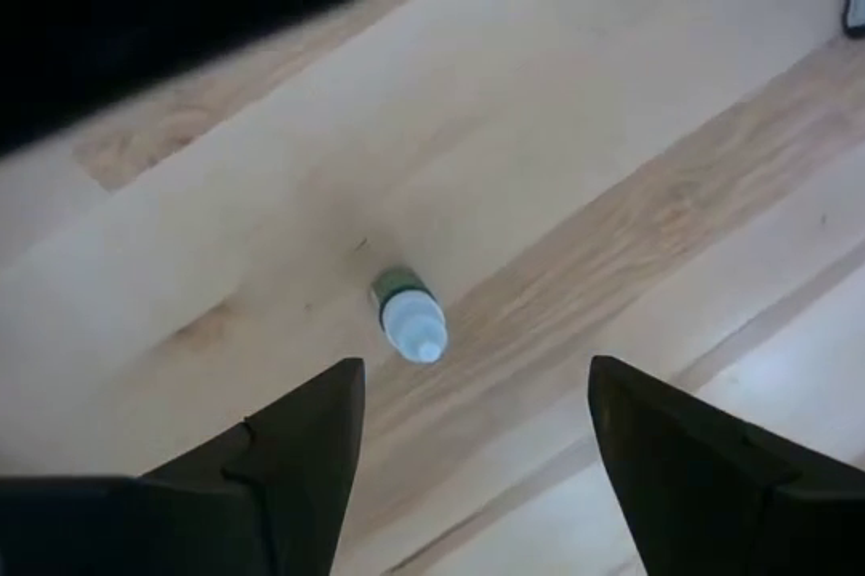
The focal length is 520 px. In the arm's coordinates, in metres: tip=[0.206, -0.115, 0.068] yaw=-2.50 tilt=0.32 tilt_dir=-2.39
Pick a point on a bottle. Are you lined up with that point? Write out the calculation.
Bottle: at (410, 314)
Spot straight below the gripper: (425, 318)
Offset right in the picture ≈ -0.004 m
Offset up in the picture ≈ 0.000 m
Picture right, in the arm's axes = (cos(yaw), sin(yaw)) = (cos(-2.50), sin(-2.50)) = (-0.801, -0.598)
Picture up, in the arm's axes = (-sin(yaw), cos(yaw)) = (0.598, -0.801)
Move = offset right × picture right + offset up × picture up = -0.004 × (-0.801, -0.598) + 0.000 × (0.598, -0.801) = (0.003, 0.002) m
Target = tip + move = (0.206, -0.115) + (0.003, 0.002) = (0.209, -0.113) m
Length of the move = √(0.003² + 0.002²) = 0.004 m
Lined up (within 0.02 m)? 0.004 < 0.02, so yes
